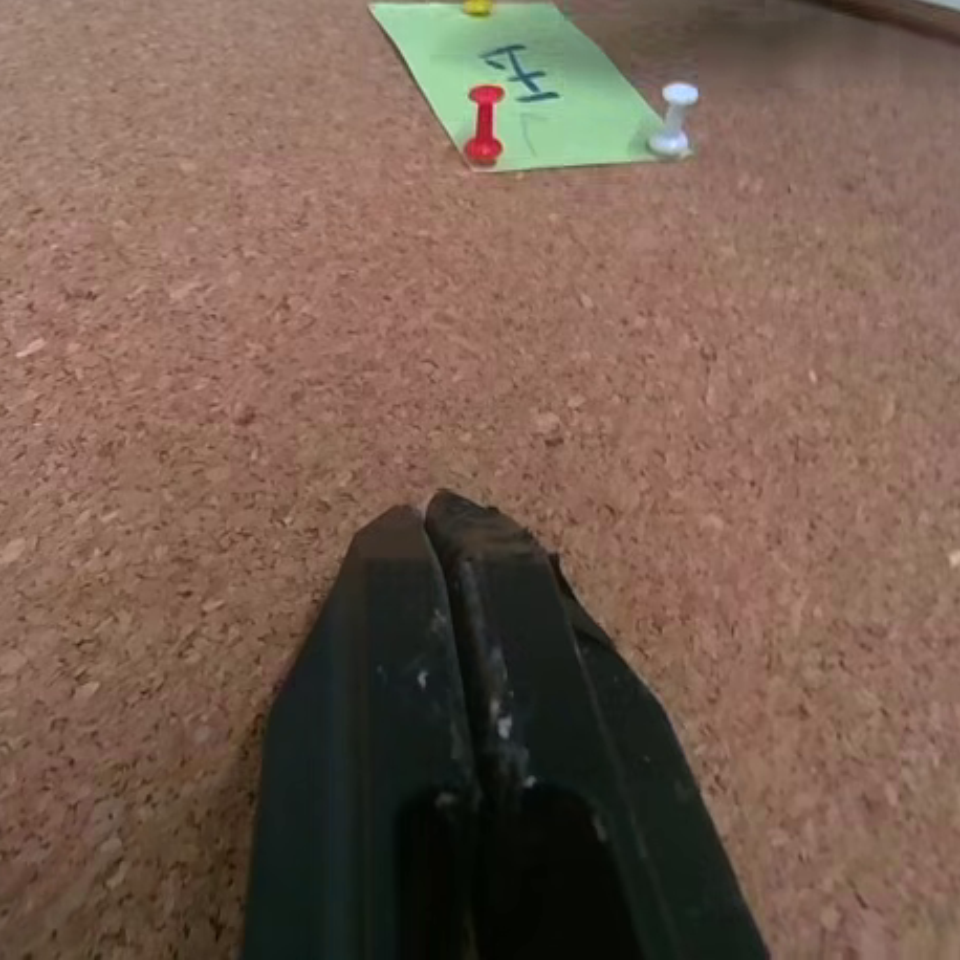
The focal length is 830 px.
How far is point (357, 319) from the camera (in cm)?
13.2
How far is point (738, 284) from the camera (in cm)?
14.7
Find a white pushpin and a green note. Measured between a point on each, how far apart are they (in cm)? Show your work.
White pushpin: at (682, 95), depth: about 16.4 cm
Green note: at (569, 112), depth: about 18.0 cm
Offset in the image plane: about 1.9 cm
Depth offset = 18.0 - 16.4 = 1.6 cm
Total distance = sqrt(offset in the image plane^2 + depth offset^2) = sqrt(1.9^2 + 1.6^2) = 2.5 cm
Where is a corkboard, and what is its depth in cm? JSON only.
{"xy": [107, 279], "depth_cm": 13.4}
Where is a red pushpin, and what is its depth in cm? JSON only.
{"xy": [481, 151], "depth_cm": 16.2}
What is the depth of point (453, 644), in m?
0.07
